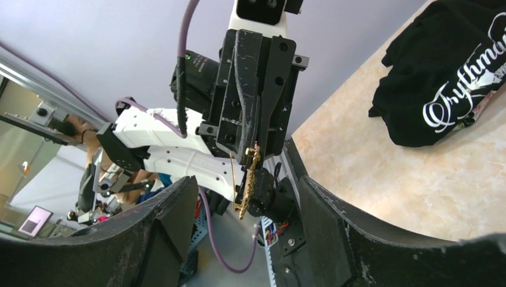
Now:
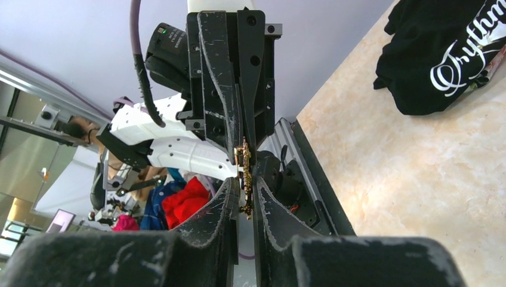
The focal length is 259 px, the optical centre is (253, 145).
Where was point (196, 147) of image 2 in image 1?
[195, 157]
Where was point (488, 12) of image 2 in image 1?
[477, 60]
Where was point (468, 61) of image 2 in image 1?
[457, 102]
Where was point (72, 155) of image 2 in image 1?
[56, 151]
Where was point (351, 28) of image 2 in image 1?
[350, 55]
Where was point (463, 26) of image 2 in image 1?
[455, 69]
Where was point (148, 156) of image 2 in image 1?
[145, 160]
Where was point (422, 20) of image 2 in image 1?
[418, 58]
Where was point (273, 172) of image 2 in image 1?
[268, 189]
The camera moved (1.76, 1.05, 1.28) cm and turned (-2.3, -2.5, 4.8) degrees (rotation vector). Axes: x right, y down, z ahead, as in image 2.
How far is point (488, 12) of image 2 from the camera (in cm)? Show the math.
Same point in image 1: (477, 60)
Lens distortion: small
Without the rotation = (477, 60) rotated by (2.3, 2.5, -4.8) degrees = (492, 25)
Disparity in y = 25 - 12 = 13 px
Pixels from centre = 25 - 145 = -120 px
Depth = (focal length · move down - pixels from centre · move ahead) / disparity = (259 · 1.05 - (-120) · 1.28) / 13 = (271.95 - (-153.6)) / 13 = 425.55 / 13 = 32.7 cm
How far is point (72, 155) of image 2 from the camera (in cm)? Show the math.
Same point in image 1: (56, 151)
Lens distortion: small
Without the rotation = (56, 151) rotated by (2.3, 2.5, -4.8) degrees = (74, 156)
Disparity in x = 74 - 72 = 2 px, too small to triangulate
Estimated depth ≈ 329.9 cm
